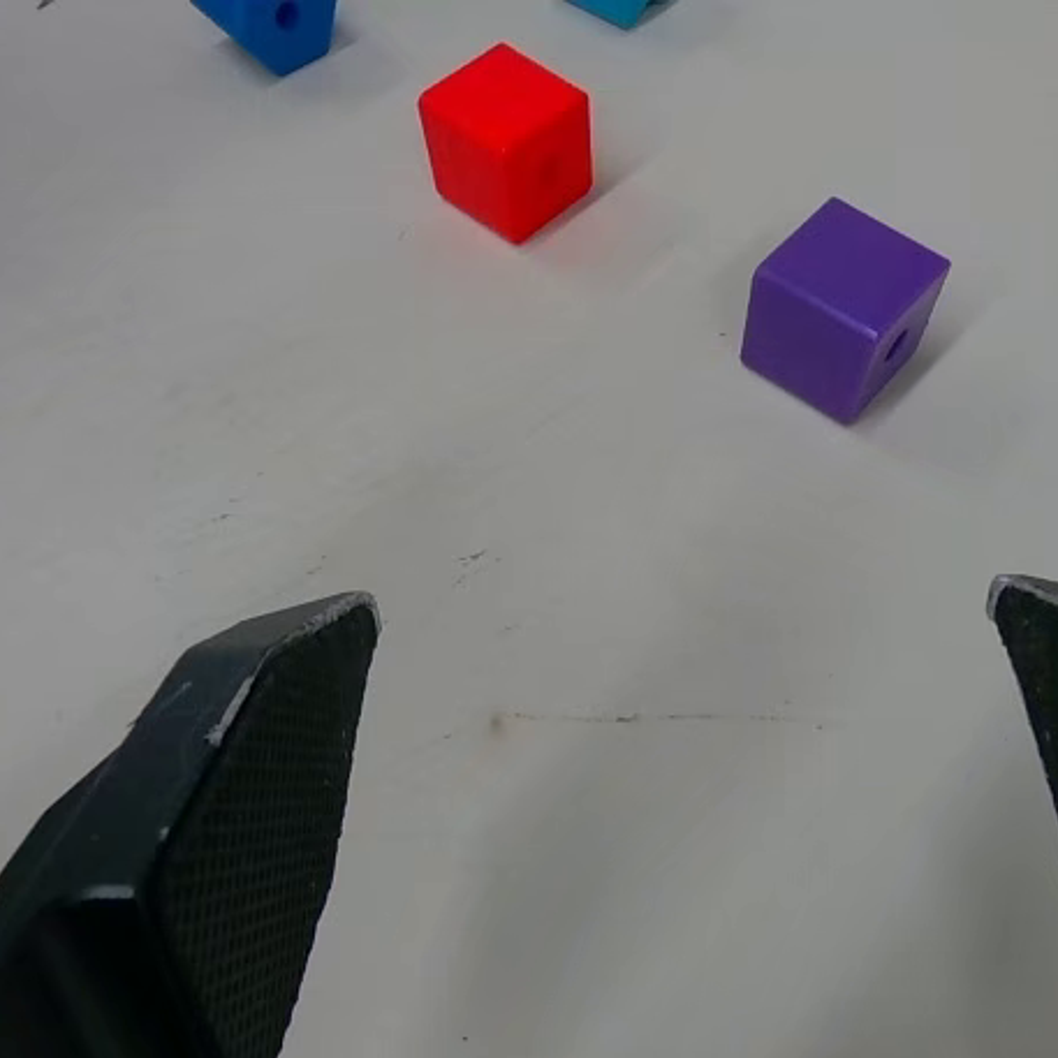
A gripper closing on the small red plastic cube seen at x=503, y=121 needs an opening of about 42 millimeters.
